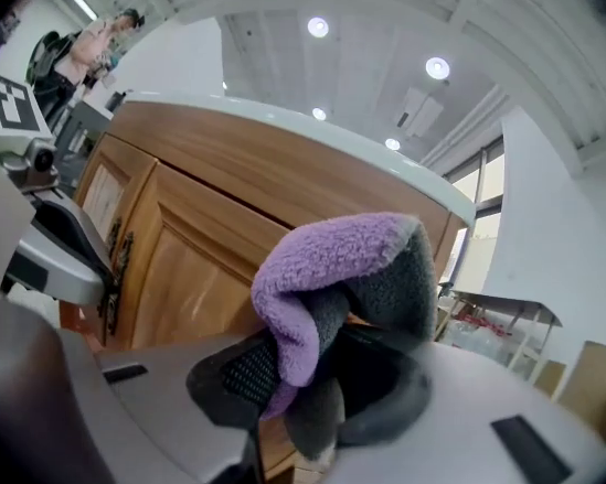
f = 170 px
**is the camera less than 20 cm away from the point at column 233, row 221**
yes

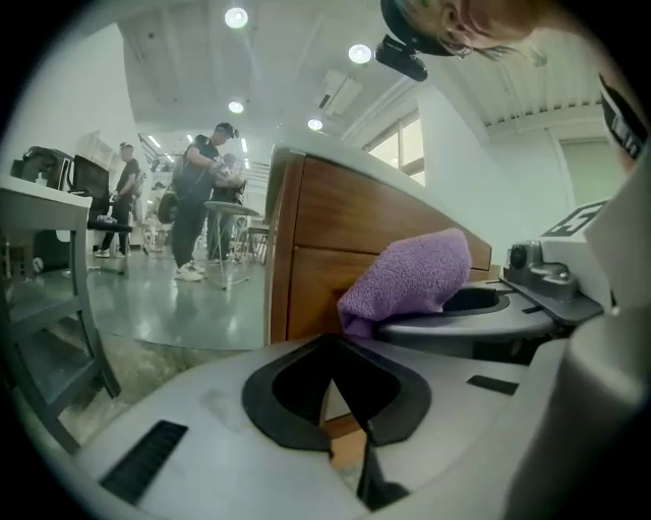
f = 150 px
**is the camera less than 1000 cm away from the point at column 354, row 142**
yes

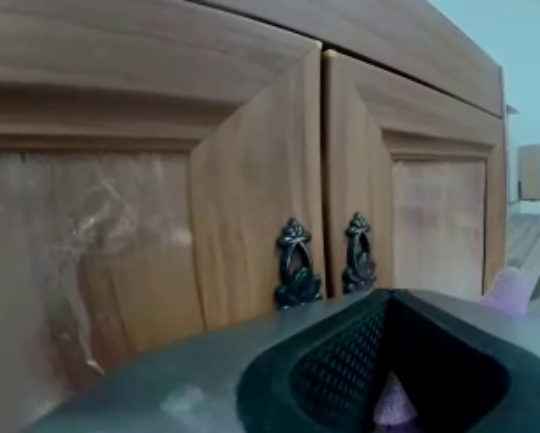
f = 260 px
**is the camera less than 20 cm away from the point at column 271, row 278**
yes

